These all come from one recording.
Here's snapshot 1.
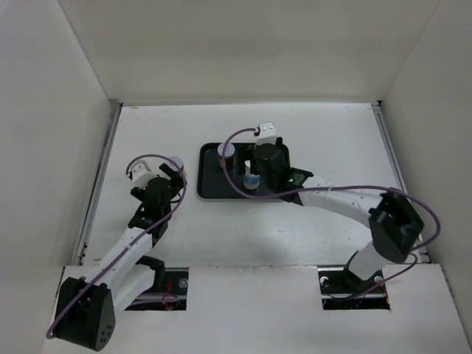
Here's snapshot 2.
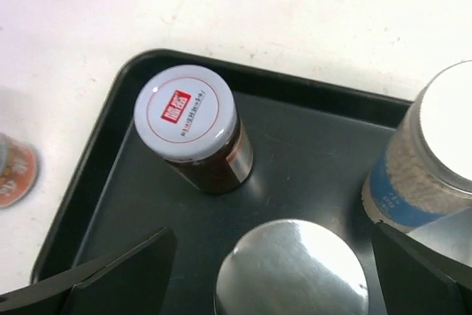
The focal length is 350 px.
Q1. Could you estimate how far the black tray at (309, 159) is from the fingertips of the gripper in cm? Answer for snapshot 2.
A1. 15.7 centimeters.

